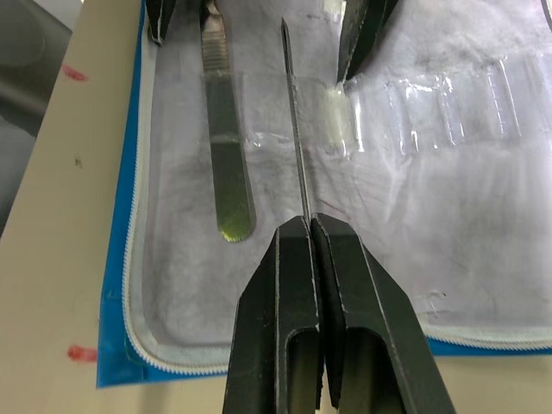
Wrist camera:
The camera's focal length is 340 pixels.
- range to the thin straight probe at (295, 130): 0.130 m
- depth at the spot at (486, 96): 0.132 m
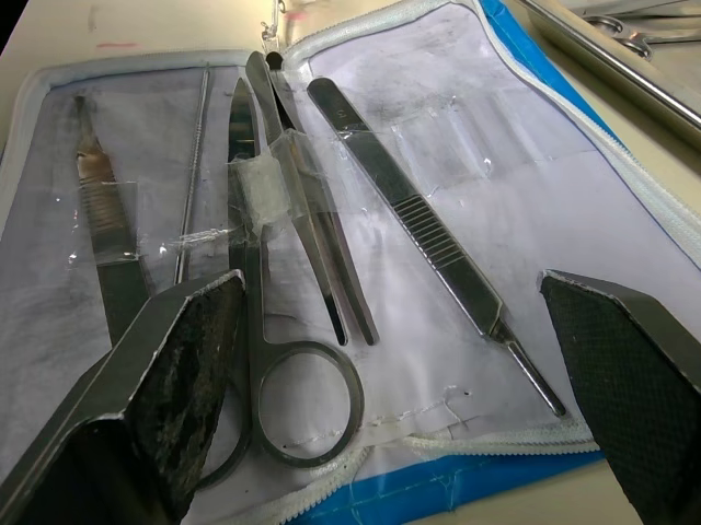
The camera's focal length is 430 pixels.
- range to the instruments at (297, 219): 0.111 m
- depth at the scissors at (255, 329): 0.095 m
